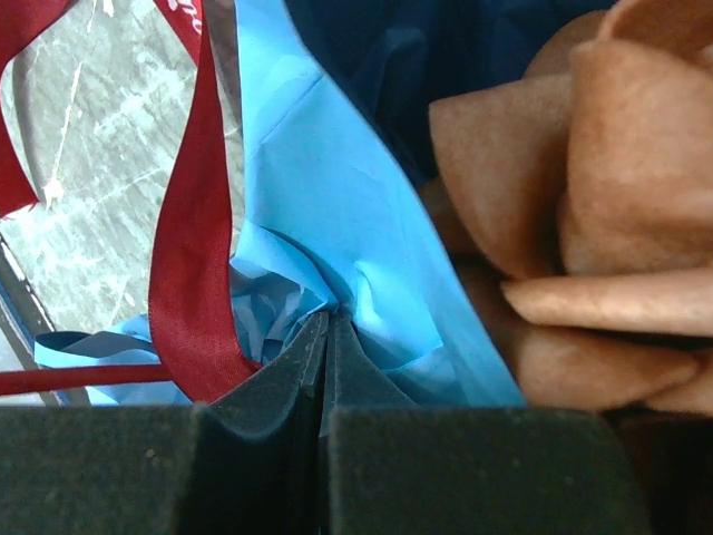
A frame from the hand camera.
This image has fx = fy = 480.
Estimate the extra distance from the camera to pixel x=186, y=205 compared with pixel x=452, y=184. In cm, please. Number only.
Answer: 7.7
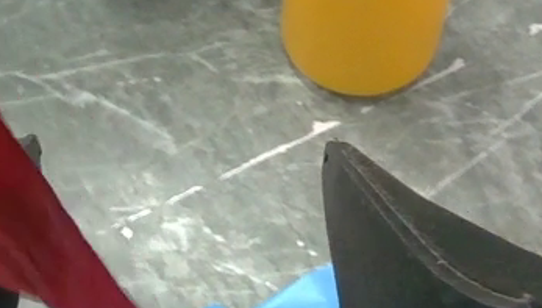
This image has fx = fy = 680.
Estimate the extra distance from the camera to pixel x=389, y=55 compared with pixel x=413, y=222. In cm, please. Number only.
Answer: 37.9
